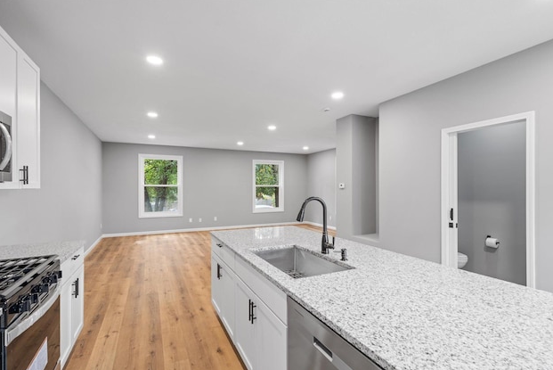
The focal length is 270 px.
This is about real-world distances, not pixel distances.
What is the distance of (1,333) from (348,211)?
14.5ft

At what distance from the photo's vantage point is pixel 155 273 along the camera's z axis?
13.7 feet

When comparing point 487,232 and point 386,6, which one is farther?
point 487,232

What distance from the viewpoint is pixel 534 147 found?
2.46 m

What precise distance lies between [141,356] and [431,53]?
145 inches

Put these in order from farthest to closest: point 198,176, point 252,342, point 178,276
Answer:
point 198,176 > point 178,276 > point 252,342

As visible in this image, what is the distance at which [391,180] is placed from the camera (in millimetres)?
3943

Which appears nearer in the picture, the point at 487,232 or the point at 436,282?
the point at 436,282

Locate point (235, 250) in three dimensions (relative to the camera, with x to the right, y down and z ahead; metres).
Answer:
(-0.30, 0.48, 1.98)

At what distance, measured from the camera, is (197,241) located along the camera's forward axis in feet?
21.4

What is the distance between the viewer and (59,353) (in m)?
1.70

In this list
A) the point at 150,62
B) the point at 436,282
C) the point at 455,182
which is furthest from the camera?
the point at 455,182

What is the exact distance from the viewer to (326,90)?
354 centimetres

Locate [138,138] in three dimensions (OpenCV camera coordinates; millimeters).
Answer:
(-3380, -1132, 6631)

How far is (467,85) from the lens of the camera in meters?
3.03

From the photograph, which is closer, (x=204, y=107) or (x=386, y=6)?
(x=386, y=6)

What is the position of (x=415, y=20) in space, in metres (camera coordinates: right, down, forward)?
(1.07, -1.27, 2.09)

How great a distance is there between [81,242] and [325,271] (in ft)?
6.71

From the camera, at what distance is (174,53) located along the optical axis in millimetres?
2548

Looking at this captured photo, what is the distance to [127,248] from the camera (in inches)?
229

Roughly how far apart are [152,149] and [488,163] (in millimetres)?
7429

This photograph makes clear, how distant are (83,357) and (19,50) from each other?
226cm

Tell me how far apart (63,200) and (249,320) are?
3654 millimetres
